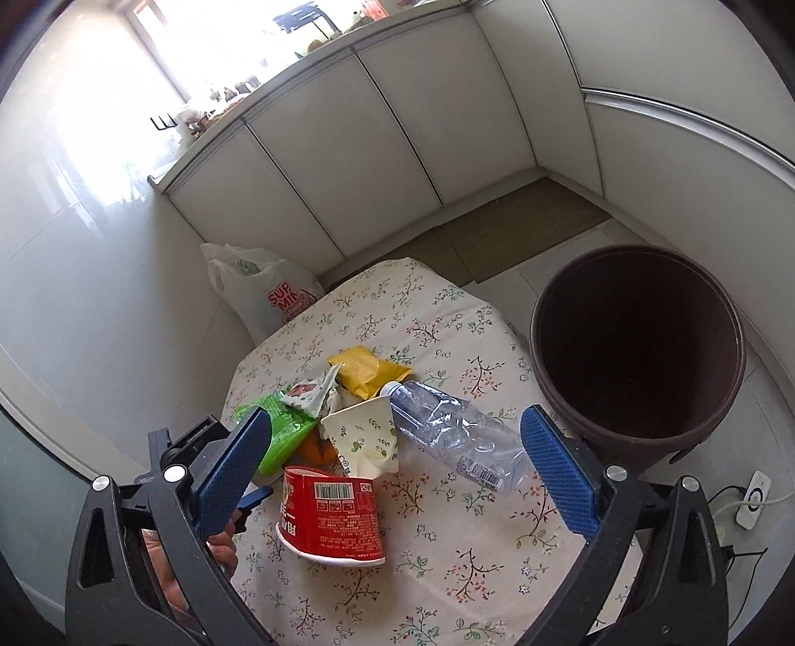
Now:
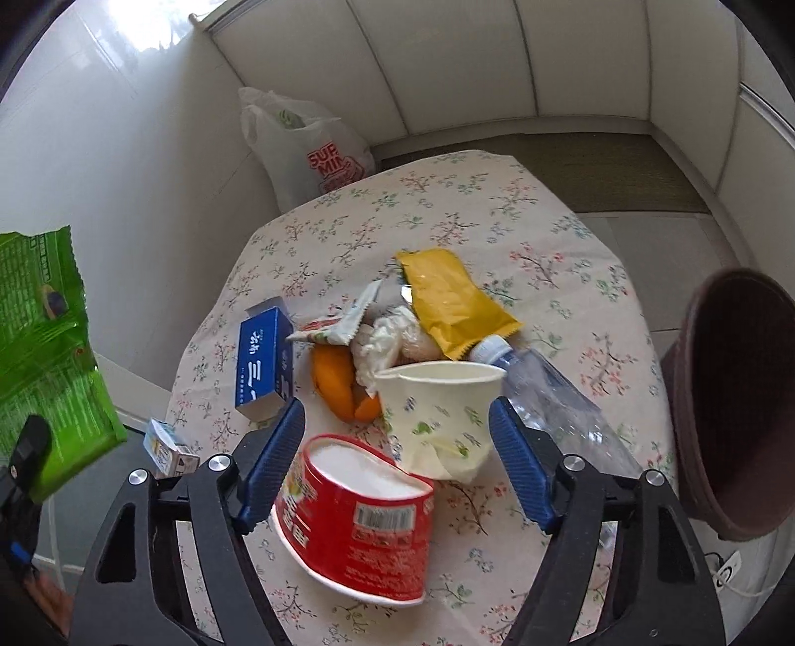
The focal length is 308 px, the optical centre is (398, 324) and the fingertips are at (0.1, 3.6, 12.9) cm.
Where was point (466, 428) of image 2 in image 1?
[376, 435]
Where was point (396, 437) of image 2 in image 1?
[343, 456]
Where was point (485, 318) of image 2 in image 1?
[386, 373]
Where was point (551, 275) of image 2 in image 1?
[434, 334]
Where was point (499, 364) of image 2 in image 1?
[392, 394]
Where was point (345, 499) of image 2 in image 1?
[307, 483]
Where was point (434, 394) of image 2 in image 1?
[351, 418]
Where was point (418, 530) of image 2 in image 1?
[359, 501]
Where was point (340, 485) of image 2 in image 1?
[303, 475]
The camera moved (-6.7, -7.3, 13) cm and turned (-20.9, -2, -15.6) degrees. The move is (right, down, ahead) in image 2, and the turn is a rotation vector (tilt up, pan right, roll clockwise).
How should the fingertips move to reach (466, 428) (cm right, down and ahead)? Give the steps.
In image 1: (376, 435)
Lens distortion: small
Corrected for the turn = (376, 435) rotated by (20.9, 2, 15.6) degrees = (375, 311)
Shift in y = 311 - 428 = -117 px
Pixels from centre = 311 - 324 = -13 px
Depth = (focal length · move down - pixels from centre · move ahead) / shift = (308 · (-7.3) - (-13) · 13) / (-117) = (-2248.4 - (-169)) / (-117) = -2079.4 / (-117) = 17.8 cm
Right of the camera ≈ 4.2 cm
Down from the camera ≈ 6.4 cm
Offset = (right, down, depth) - fingertips = (4.2, 6.4, 17.8) - (0.1, 3.6, 12.9) = (4.1, 2.8, 4.9) cm
Between the fingers? no
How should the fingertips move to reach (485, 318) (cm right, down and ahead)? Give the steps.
In image 1: (386, 373)
Lens distortion: small
Corrected for the turn = (386, 373) rotated by (20.9, 2, 15.6) degrees = (399, 257)
Shift in x = 399 - 485 = -86 px
Pixels from centre = 399 - 398 = 1 px
Depth = (focal length · move right - pixels from centre · move ahead) / shift = (308 · (-6.7) - 1 · 13) / (-86) = (-2063.6 - 13) / (-86) = -2076.6 / (-86) = 24.1 cm
Right of the camera ≈ 7.0 cm
Down from the camera ≈ -0.5 cm
Offset = (right, down, depth) - fingertips = (7.0, -0.5, 24.1) - (0.1, 3.6, 12.9) = (6.9, -4.1, 11.2) cm
Between the fingers? no
